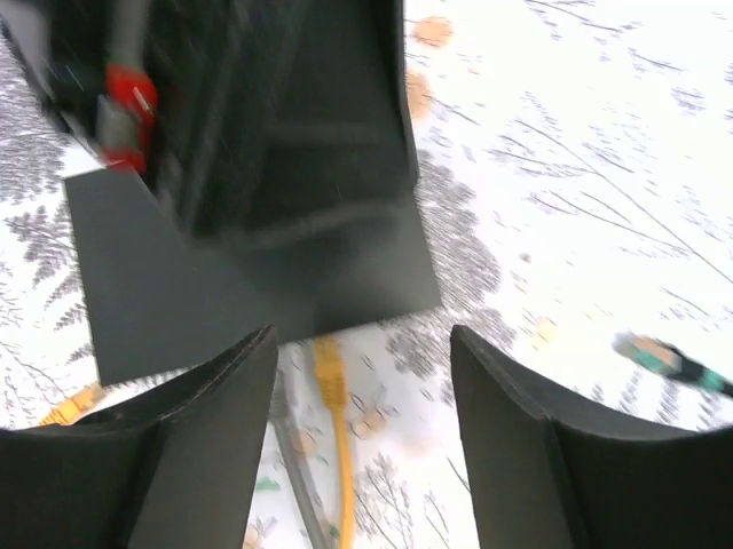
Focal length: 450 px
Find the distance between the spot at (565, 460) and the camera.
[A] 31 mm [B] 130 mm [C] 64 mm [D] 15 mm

C

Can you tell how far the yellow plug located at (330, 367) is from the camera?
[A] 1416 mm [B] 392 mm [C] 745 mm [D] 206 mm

D

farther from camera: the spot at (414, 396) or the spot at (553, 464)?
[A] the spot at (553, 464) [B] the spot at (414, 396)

B

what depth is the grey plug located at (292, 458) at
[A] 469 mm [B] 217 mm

B

